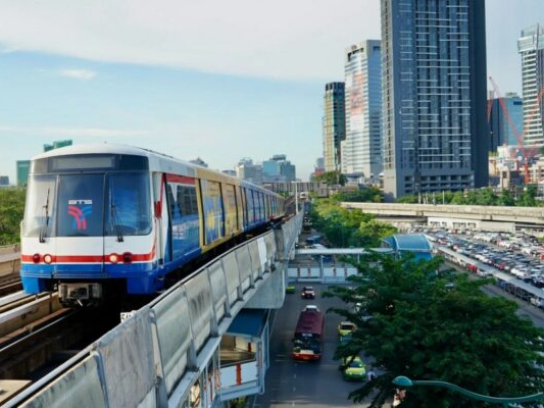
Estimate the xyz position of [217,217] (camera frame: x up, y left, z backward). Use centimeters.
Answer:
(-41, 159, -1731)

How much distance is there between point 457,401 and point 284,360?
66.3 ft

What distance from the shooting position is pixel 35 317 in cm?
1107

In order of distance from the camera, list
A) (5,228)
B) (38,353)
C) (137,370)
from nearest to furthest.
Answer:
(137,370), (38,353), (5,228)

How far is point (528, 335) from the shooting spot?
13867 millimetres

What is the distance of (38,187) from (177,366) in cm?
482

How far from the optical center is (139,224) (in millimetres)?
10420

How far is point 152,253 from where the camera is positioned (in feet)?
34.5

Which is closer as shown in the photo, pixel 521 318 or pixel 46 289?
pixel 46 289

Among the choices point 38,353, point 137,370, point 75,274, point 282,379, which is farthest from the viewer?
point 282,379

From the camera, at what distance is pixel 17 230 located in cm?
4369

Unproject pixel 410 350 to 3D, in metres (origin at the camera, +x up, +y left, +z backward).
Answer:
(-3.39, -3.21, -13.72)

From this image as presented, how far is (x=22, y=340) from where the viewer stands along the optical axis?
9004 millimetres

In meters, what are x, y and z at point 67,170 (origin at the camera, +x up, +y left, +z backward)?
(0.59, 3.65, -10.45)

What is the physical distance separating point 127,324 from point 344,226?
60.4m

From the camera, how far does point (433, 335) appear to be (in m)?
13.3

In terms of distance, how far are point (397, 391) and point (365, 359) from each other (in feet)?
56.9

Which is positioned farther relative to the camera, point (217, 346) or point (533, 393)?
point (533, 393)

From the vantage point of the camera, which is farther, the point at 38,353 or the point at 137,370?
the point at 38,353

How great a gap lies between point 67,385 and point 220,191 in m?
14.1

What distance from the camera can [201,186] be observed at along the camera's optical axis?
1536cm

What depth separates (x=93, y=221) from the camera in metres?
10.3

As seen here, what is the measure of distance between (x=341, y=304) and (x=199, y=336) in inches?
1592
